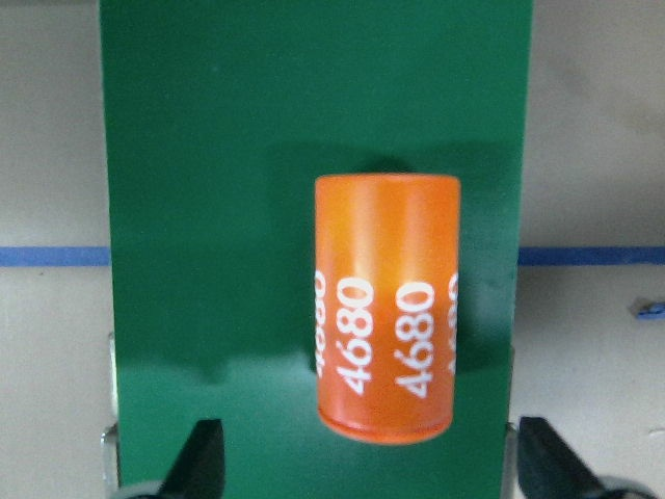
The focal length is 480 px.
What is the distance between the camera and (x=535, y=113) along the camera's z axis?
24.8 centimetres

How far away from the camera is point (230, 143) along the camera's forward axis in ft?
0.558

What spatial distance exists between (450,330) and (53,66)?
0.221m

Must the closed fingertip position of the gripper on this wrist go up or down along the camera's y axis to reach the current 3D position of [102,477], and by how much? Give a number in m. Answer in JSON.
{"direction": "down", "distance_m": 0.066}

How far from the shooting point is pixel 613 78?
0.249 metres

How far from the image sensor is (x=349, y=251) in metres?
0.145

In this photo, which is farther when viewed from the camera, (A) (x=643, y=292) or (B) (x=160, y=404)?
(A) (x=643, y=292)

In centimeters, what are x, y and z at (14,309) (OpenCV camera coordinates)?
(-16.6, 3.1, 24.6)

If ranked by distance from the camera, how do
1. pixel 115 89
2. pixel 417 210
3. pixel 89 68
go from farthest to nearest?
pixel 89 68, pixel 115 89, pixel 417 210

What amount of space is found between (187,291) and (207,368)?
0.030 meters

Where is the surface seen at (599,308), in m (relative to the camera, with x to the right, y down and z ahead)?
(0.144, 0.033, 0.264)

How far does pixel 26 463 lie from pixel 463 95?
0.937 feet

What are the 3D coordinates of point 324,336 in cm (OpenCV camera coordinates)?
(-0.4, 2.8, 15.5)

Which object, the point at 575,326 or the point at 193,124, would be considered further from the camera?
the point at 575,326

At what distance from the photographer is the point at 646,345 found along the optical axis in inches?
10.58

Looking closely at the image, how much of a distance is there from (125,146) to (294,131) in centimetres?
5.9

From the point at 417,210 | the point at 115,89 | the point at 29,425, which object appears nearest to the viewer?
the point at 417,210

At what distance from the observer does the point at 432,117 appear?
174mm

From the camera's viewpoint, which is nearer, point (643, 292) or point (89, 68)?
point (89, 68)

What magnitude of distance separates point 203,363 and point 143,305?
0.030 meters

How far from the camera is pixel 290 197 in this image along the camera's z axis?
17.4 cm

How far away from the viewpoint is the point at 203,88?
16.7cm

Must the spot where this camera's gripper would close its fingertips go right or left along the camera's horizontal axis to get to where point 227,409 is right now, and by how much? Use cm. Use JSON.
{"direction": "left", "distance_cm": 5.3}

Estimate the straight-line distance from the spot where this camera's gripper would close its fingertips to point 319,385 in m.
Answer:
0.022

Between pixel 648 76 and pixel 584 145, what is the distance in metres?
0.049

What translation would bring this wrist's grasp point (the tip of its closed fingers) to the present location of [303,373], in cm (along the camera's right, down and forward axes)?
(-2.4, -1.1, 2.1)

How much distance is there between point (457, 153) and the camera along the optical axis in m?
0.176
